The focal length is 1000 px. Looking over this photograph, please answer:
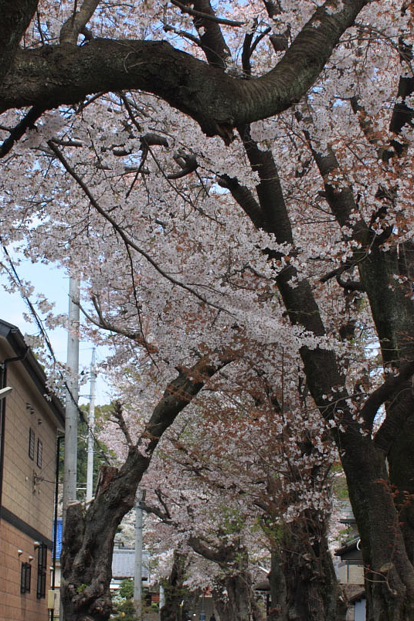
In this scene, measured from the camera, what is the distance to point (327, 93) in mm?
11607

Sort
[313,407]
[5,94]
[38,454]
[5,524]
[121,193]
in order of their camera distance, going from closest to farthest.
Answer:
[5,94]
[121,193]
[313,407]
[5,524]
[38,454]

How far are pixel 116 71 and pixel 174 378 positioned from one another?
43.3 feet

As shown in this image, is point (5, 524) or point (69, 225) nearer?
point (69, 225)

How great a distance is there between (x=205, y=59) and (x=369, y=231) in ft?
10.6

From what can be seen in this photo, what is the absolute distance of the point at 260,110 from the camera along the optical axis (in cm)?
653

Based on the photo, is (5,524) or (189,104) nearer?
(189,104)

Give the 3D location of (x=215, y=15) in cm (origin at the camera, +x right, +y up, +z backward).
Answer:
(9, 324, -1103)

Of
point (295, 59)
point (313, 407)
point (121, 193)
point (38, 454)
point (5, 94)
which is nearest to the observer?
point (5, 94)

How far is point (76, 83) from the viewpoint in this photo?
6048 millimetres

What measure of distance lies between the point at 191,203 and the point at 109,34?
2.24m

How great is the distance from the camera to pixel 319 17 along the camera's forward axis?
7650 millimetres

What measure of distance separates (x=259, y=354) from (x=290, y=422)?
1.28 metres

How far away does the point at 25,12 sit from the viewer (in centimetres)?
525

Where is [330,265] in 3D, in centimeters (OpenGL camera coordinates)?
(180, 65, -1463)

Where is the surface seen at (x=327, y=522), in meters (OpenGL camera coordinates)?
(2.38, -4.19, -19.73)

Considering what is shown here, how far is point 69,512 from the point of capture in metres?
18.8

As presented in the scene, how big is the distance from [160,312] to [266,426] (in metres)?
3.02

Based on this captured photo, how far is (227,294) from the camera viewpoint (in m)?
11.6

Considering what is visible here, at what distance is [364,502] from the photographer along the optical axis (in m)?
9.60

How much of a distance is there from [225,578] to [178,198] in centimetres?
3801

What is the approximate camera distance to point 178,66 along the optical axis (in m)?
6.19

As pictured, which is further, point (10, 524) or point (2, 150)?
point (10, 524)
